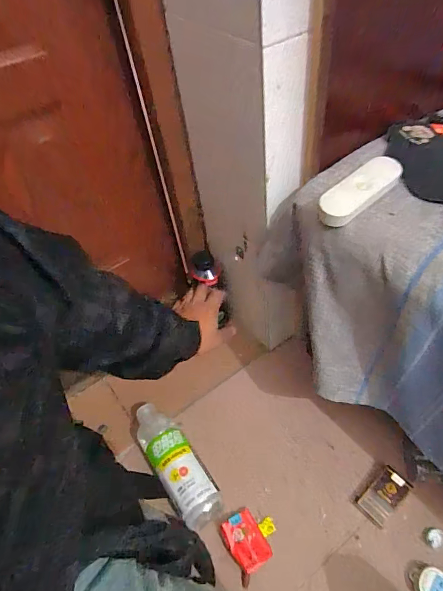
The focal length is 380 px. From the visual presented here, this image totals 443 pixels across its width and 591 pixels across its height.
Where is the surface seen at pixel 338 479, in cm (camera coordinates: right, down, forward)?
(21.5, 33.8, 66.4)

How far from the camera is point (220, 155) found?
27.53 inches

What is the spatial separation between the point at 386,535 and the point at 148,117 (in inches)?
32.04

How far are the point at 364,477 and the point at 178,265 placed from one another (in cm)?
55.8

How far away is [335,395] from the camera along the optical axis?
595 millimetres

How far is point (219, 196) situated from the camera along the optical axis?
0.751 m

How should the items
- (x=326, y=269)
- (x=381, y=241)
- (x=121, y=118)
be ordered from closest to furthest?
(x=381, y=241) < (x=326, y=269) < (x=121, y=118)

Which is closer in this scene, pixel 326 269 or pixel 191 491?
pixel 326 269

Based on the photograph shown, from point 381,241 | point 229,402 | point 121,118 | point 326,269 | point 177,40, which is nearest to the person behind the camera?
point 381,241

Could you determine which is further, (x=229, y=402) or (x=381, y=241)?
(x=229, y=402)

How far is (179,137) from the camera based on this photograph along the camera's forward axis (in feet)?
2.315

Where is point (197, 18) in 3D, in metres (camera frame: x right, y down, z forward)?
(-0.028, -0.351, 0.524)

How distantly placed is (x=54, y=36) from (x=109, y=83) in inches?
3.50

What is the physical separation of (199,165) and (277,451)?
0.559m

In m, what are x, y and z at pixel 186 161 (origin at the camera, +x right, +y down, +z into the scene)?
(-0.060, -0.242, 0.734)

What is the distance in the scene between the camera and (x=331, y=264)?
504 mm

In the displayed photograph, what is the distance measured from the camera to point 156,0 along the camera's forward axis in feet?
1.752

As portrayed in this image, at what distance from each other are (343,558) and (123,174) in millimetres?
786

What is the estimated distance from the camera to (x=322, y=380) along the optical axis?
593 mm

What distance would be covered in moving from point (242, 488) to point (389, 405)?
0.316m

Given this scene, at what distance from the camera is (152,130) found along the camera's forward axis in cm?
71.2

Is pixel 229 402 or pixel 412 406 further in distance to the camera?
pixel 229 402

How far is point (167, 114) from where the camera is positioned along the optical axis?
68.0 cm
